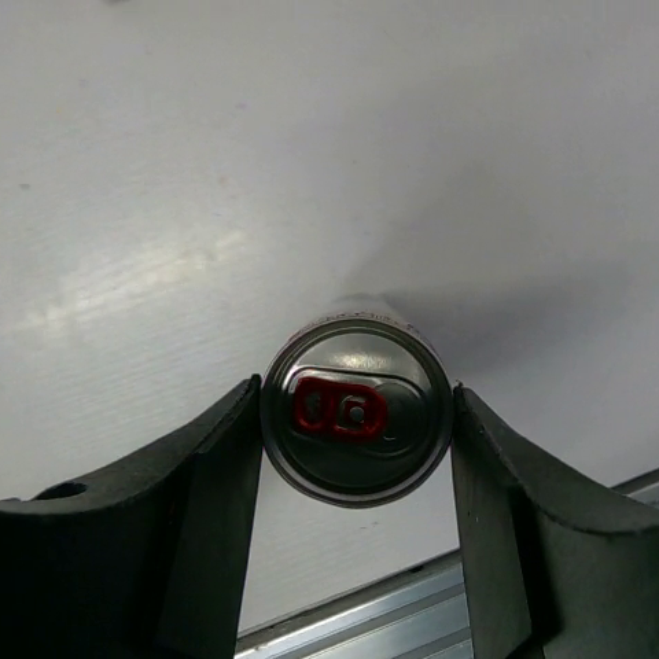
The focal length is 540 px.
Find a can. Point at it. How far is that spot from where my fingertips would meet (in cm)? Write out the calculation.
Where the fingertips would meet: pixel (362, 397), depth ≈ 14.9 cm
Can: pixel (356, 394), depth ≈ 13.9 cm
Ahead = object depth − fingertip depth = 13.9 − 14.9 = -1.0 cm
Right of the fingertips ≈ -0.1 cm
Down from the fingertips ≈ -0.2 cm
Distance = √(ahead² + right² + down²) = √((-1.0)² + (-0.1)² + (-0.2)²) = 1.0 cm
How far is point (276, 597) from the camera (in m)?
0.32
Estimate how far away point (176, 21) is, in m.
0.28
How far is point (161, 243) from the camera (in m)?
0.29
